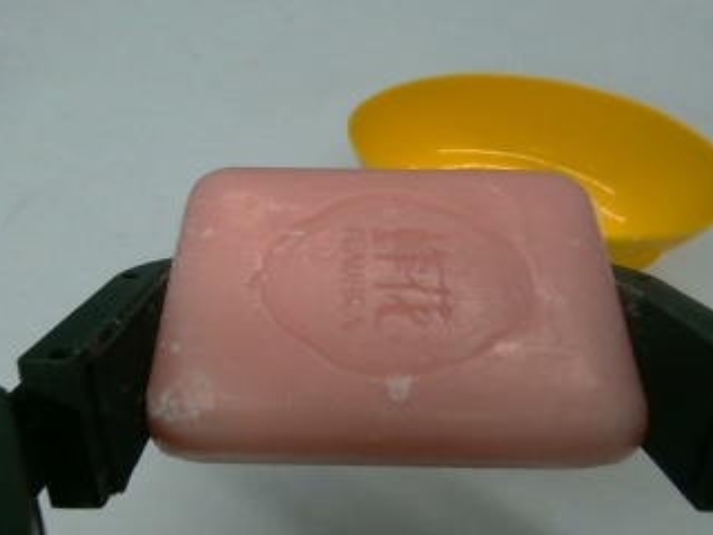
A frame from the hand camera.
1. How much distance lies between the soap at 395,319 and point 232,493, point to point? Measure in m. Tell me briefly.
Around 0.123 meters.
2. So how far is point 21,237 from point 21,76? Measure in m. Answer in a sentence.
It comes to 0.165 meters.
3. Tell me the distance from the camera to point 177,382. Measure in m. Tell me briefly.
About 0.069 meters.
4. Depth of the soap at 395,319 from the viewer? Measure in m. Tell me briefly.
Roughly 0.072 meters from the viewpoint.
